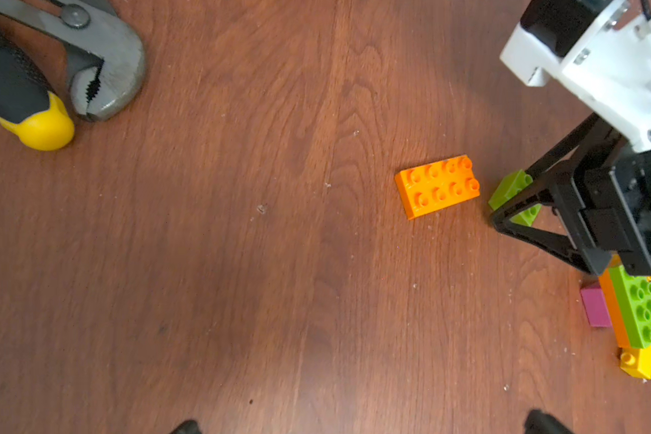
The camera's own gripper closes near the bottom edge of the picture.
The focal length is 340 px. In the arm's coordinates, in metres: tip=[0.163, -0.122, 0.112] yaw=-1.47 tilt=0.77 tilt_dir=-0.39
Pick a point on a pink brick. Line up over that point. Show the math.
Pink brick: pixel (594, 307)
Spot straight below the gripper: (289, 366)
Offset right in the image ≈ 0.264 m
Offset up in the image ≈ 0.030 m
Image right, in the arm's axes = (cos(yaw), sin(yaw)) = (cos(-1.47), sin(-1.47)) = (0.101, -0.995)
Image up, in the arm's axes = (-sin(yaw), cos(yaw)) = (0.995, 0.101)
Move = offset right * image right + offset up * image up = 0.264 * (0.101, -0.995) + 0.030 * (0.995, 0.101) = (0.057, -0.260) m
Target = tip + move = (0.163, -0.122) + (0.057, -0.260) = (0.220, -0.382) m
Distance to move = sqrt(0.057^2 + (-0.260)^2) = 0.266 m
Lined up before the move (within 0.02 m)? 0.266 >= 0.02, so no
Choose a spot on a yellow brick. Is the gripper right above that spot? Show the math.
Yellow brick: pixel (637, 362)
Spot straight below the gripper: (289, 366)
Offset right in the image ≈ 0.303 m
Offset up in the image ≈ -0.016 m
Image right, in the arm's axes = (cos(yaw), sin(yaw)) = (cos(-1.47), sin(-1.47)) = (0.101, -0.995)
Image up, in the arm's axes = (-sin(yaw), cos(yaw)) = (0.995, 0.101)
Move = offset right * image right + offset up * image up = 0.303 * (0.101, -0.995) + (-0.016) * (0.995, 0.101) = (0.015, -0.303) m
Target = tip + move = (0.163, -0.122) + (0.015, -0.303) = (0.178, -0.425) m
Distance to move = sqrt(0.015^2 + (-0.303)^2) = 0.303 m
Lined up (within 0.02 m)? 0.303 >= 0.02, so no
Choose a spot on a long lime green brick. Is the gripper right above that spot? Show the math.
Long lime green brick: pixel (637, 308)
Spot straight below the gripper: (289, 366)
Offset right in the image ≈ 0.287 m
Offset up in the image ≈ 0.028 m
Image right, in the arm's axes = (cos(yaw), sin(yaw)) = (cos(-1.47), sin(-1.47)) = (0.101, -0.995)
Image up, in the arm's axes = (-sin(yaw), cos(yaw)) = (0.995, 0.101)
Move = offset right * image right + offset up * image up = 0.287 * (0.101, -0.995) + 0.028 * (0.995, 0.101) = (0.057, -0.283) m
Target = tip + move = (0.163, -0.122) + (0.057, -0.283) = (0.220, -0.405) m
Distance to move = sqrt(0.057^2 + (-0.283)^2) = 0.289 m
Lined up (within 0.02 m)? 0.289 >= 0.02, so no
